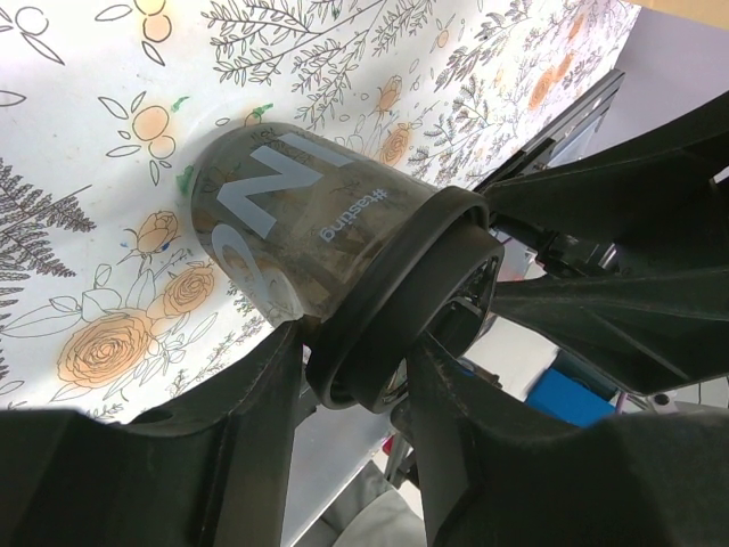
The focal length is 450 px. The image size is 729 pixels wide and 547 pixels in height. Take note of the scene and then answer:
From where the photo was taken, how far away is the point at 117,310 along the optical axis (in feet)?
0.594

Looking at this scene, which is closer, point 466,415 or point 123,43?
point 466,415

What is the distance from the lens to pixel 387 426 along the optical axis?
0.782m

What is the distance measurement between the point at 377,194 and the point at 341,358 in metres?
0.050

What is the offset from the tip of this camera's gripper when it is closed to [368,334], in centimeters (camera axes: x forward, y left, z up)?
(-2.8, -0.5, 0.3)

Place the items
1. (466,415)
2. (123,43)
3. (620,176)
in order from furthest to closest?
(620,176) > (123,43) > (466,415)

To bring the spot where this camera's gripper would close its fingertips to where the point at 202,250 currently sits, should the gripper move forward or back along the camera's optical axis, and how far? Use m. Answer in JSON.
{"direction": "forward", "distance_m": 0.049}

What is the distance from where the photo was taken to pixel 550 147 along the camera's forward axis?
0.528 metres

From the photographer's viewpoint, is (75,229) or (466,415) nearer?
(466,415)

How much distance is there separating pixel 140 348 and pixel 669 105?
0.697m

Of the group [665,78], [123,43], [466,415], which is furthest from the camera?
[665,78]

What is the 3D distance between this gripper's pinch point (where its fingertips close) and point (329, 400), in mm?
26

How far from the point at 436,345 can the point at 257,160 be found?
9.2cm

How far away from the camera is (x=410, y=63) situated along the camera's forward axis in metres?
0.236

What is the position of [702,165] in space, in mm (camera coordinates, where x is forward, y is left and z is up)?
(172, -135, 44)

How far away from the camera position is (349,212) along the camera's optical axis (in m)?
0.134

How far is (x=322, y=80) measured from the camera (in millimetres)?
195

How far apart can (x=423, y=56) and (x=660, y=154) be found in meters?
0.130

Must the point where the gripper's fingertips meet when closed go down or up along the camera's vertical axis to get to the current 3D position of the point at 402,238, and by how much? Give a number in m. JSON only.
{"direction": "up", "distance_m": 0.028}

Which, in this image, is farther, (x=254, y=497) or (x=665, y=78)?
(x=665, y=78)

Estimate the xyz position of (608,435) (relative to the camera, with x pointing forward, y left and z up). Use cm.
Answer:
(3.3, -1.9, -1.2)

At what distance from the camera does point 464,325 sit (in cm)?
16.9

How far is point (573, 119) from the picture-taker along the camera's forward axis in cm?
55.6

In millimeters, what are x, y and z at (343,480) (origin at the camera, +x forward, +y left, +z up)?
(754, 21, -343)

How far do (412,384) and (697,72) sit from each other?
2.156ft

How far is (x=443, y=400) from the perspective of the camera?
8.4cm

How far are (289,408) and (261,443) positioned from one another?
34 mm
